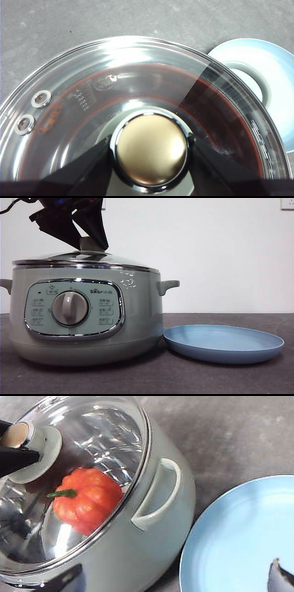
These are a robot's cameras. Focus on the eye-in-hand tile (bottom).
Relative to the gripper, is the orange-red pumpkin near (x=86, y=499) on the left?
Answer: yes
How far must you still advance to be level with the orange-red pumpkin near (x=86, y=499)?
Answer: 268 millimetres
